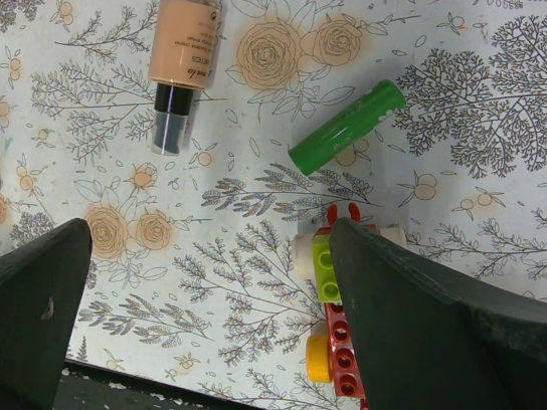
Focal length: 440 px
Measured against the claw, the green cylinder at (x=348, y=127) lies right.
Only counting the approach direction, the peach bottle at (x=182, y=52) is forward of the fingertip plane by 13.2 cm.
Relative to the gripper, the peach bottle at (x=182, y=52) is on the left.
The approach-axis offset between the TCP and the green cylinder at (x=348, y=127) is 9.2 cm.
